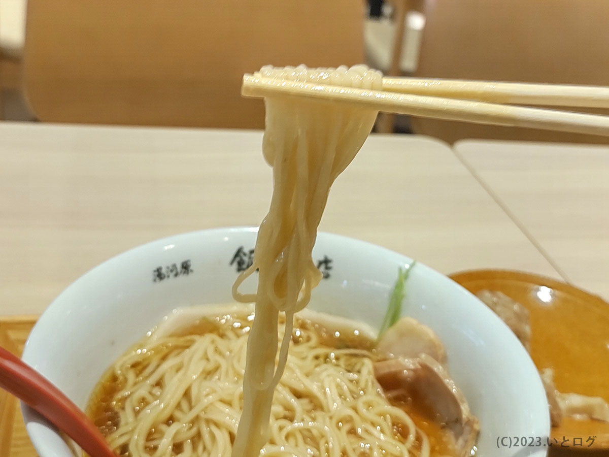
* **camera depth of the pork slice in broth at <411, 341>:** 13.7 inches
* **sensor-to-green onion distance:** 14.0 inches
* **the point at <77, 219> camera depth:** 17.3 inches
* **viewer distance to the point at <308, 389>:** 14.0 inches
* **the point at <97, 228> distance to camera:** 17.1 inches
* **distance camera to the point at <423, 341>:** 13.4 inches
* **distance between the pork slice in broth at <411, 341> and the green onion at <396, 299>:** 0.8 inches
